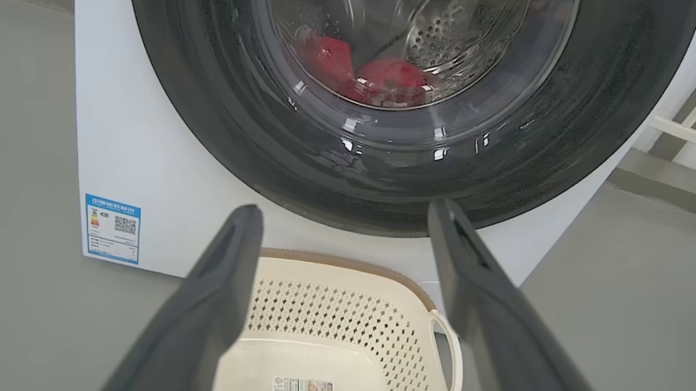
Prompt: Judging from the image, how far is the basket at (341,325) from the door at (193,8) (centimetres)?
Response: 43.1cm

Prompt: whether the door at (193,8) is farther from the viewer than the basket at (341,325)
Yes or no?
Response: No

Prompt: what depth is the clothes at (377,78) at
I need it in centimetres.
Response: 48.6cm

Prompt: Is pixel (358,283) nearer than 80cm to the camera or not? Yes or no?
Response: Yes

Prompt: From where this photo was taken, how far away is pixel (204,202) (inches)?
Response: 19.5in

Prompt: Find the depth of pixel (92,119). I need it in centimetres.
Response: 43.0cm

